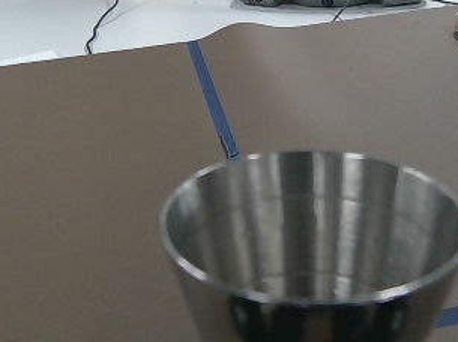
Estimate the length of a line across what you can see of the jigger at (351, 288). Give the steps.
Real span ~ 6.9 cm
Edge pixels: (182, 288), (448, 288)
Span in pixels = 448 - 182 = 266 px
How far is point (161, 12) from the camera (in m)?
1.10
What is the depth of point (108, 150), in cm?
48.1
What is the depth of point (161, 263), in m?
0.37
